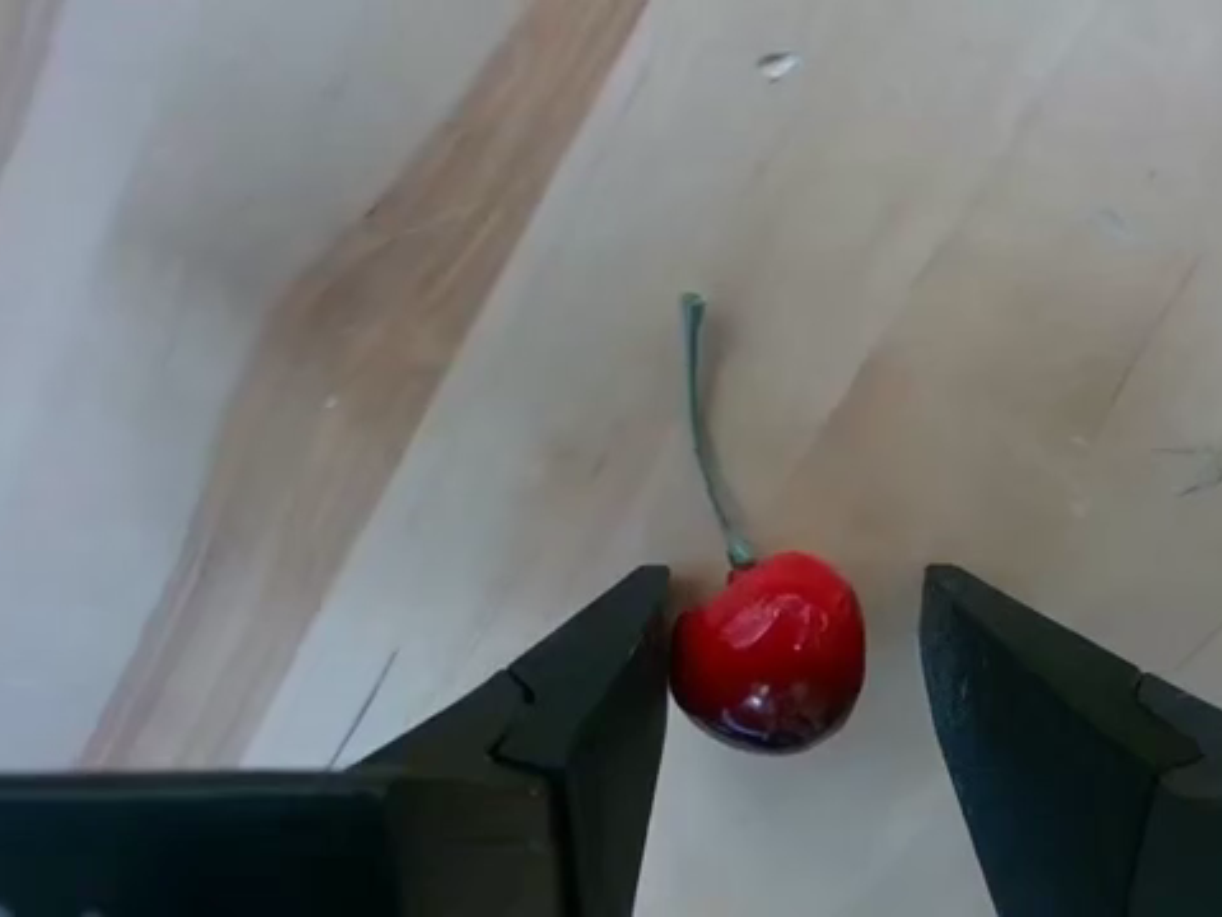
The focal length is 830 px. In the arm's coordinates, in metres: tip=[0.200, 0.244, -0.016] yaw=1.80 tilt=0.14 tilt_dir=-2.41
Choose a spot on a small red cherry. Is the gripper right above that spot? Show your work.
Small red cherry: pixel (770, 648)
Spot straight below the gripper: (810, 608)
Offset right in the picture ≈ -0.005 m
Offset up in the picture ≈ -0.001 m
Picture right, in the arm's axes = (cos(yaw), sin(yaw)) = (cos(1.80), sin(1.80)) = (-0.227, 0.974)
Picture up, in the arm's axes = (-sin(yaw), cos(yaw)) = (-0.974, -0.227)
Move = offset right * picture right + offset up * picture up = -0.005 * (-0.227, 0.974) + (-0.001) * (-0.974, -0.227) = (0.002, -0.005) m
Goal = tip + move = (0.200, 0.244) + (0.002, -0.005) = (0.202, 0.239) m
Distance to move = sqrt(0.002^2 + (-0.005)^2) = 0.005 m
Lined up (within 0.02 m)? 0.005 < 0.02, so yes
